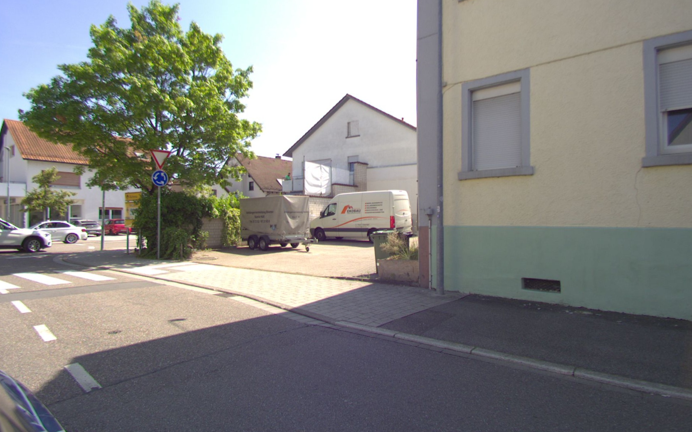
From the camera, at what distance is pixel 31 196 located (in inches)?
1039

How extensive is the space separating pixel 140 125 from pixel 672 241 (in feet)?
65.9

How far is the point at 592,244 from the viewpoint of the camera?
19.8 ft

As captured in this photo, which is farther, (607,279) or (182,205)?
(182,205)

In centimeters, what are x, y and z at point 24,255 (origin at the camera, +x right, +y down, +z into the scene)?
(-1404, 168, 1623)

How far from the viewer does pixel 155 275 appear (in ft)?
34.1

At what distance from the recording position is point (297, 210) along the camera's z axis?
16.7 metres

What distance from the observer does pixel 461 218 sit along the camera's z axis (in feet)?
24.3

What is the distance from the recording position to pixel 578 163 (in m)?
6.21

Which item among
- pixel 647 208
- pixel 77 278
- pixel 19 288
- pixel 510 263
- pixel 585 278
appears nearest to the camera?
pixel 647 208

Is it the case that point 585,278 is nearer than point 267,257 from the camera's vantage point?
Yes

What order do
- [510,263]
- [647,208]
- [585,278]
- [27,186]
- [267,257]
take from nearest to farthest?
[647,208]
[585,278]
[510,263]
[267,257]
[27,186]

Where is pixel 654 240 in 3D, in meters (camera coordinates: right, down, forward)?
(4.32, 0.34, 5.57)

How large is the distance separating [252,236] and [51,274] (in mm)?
7835

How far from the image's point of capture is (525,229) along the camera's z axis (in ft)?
21.8

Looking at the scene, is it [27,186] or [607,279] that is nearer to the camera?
[607,279]

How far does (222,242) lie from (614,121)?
15532mm

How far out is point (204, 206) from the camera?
1686cm

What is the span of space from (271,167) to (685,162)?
50347mm

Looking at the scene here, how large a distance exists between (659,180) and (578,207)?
40.3 inches

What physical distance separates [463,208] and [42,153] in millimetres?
40347

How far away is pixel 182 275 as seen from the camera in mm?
10416

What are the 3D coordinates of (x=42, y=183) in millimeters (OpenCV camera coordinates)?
(-22329, -2310, 27328)
